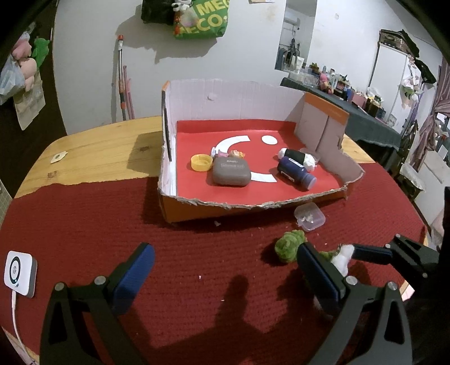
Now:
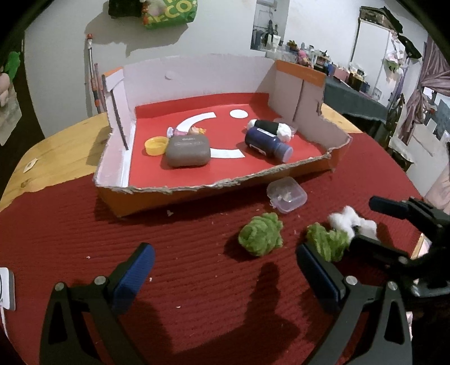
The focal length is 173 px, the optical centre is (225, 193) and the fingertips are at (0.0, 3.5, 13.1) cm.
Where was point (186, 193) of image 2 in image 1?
[240, 210]
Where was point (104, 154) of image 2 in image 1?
[163, 166]
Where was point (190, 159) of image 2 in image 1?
[235, 179]
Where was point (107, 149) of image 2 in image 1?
[164, 161]
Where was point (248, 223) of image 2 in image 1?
[282, 237]
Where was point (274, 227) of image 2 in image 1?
[301, 241]
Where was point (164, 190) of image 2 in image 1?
[225, 205]
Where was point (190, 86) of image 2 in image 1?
[229, 109]
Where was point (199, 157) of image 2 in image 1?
[242, 179]
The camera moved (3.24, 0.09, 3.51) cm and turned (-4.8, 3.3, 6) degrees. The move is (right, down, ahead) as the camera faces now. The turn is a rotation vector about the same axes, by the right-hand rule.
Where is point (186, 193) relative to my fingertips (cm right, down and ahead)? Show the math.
In image 1: (240, 210)
Lens distortion: small
Without the rotation = (240, 210) rotated by (4.8, -3.3, -6) degrees = (231, 194)
Shift in x = 231 - 186 = 45 px
Pixels from centre = 231 - 225 = 6 px
Depth = (focal length * move right - pixels from centre * move ahead) / shift = (173 * 3.24 - 6 * 3.51) / 45 = (560.52 - 21.06) / 45 = 539.46 / 45 = 12.0 cm
Right of the camera = (x - centre x) * depth / focal length = (186 - 225) * 12.0 / 173 = -2.7 cm
Down from the camera = (y - centre y) * depth / focal length = (193 - 193) * 12.0 / 173 = 0.0 cm
From the fingertips = (right, down, depth) - fingertips = (-2.7, 0.0, 12.0) - (0.0, 3.5, 13.1) = (-2.7, -3.5, -1.1) cm
Between the fingers? no
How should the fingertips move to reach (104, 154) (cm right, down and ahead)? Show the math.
In image 1: (163, 166)
Lens distortion: too large to triangulate
Depth by eye ~ 12.5 cm
Right of the camera ~ -10.8 cm
Down from the camera ~ -3.5 cm
From the fingertips = (right, down, depth) - fingertips = (-10.8, -3.5, 12.5) - (0.0, 3.5, 13.1) = (-10.8, -7.0, -0.6) cm
Between the fingers? no
